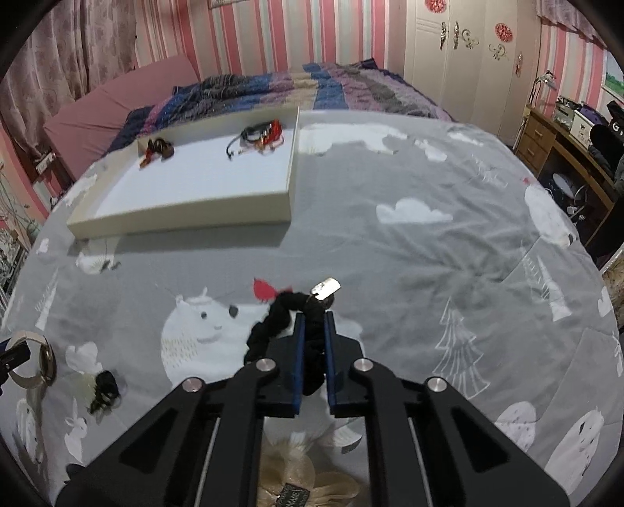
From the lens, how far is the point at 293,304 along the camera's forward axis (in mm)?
124

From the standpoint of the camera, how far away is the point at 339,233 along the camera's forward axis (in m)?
0.205

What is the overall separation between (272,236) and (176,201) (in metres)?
0.144

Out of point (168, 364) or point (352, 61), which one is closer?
point (168, 364)

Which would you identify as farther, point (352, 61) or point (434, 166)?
point (352, 61)

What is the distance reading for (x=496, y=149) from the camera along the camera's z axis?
1.056ft

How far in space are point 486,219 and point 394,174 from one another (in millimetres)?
119

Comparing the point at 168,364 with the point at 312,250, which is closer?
the point at 168,364

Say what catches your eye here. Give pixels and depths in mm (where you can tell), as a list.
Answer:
- wooden desk [561, 144]
- wardrobe [456, 51]
- metal charm [326, 288]: 133 mm

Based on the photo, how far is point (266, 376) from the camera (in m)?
0.067

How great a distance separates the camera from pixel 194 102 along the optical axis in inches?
49.98

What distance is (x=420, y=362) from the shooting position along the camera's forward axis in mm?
135

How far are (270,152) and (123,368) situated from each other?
298mm

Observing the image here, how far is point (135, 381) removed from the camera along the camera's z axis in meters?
0.126

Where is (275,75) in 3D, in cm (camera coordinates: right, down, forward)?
(-33.8, -163.2, 170.4)

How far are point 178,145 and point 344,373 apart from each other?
446 mm

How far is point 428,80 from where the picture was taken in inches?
62.03

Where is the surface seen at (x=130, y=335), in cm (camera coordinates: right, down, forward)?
(-15.0, 6.5, 14.9)
